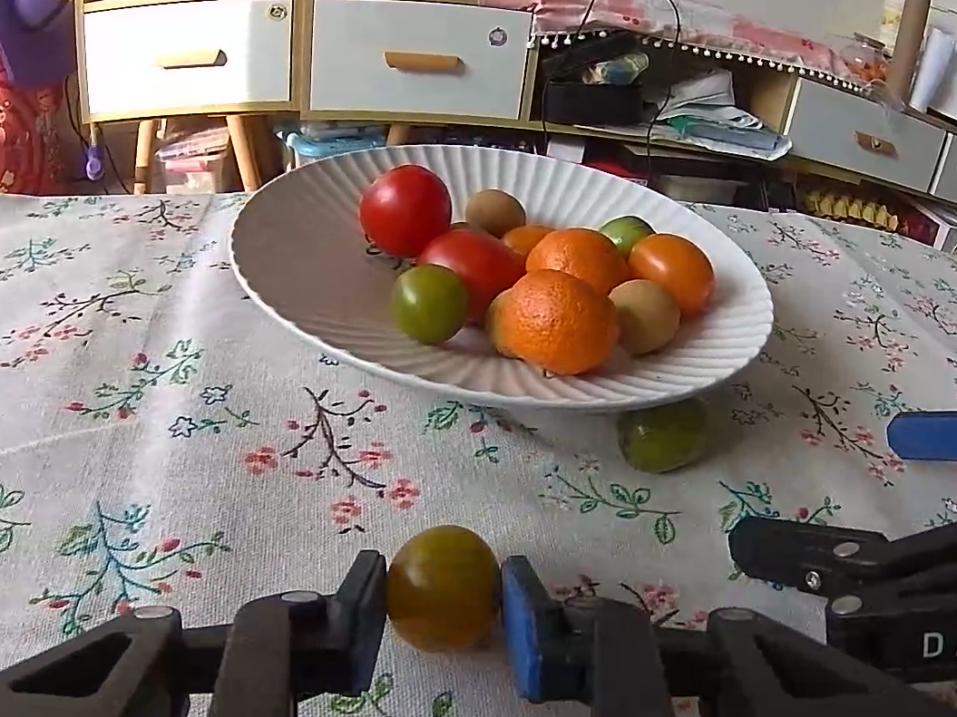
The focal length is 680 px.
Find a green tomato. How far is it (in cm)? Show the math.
Position in the image: (431, 305)
Edge pixels: (391, 295), (467, 314)
Apparent size = √((467 - 391)² + (314 - 295)²) = 78 px
Real size ≈ 2.6 cm
Distance from the camera = focal length × real size / apparent size = 680 × 2.6 / 78 = 22.7 cm
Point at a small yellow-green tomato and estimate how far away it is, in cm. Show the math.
Position in the image: (442, 590)
Edge pixels: (444, 525), (444, 653)
Apparent size = 653 - 525 = 128 px
Real size ≈ 2.8 cm
Distance from the camera = focal length × real size / apparent size = 680 × 2.8 / 128 = 14.9 cm
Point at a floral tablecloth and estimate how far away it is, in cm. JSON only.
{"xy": [9, 384], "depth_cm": 21.6}
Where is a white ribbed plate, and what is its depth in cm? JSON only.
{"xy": [299, 266], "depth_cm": 24.5}
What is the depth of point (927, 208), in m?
1.28
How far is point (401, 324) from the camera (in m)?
0.23
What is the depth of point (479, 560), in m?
0.14
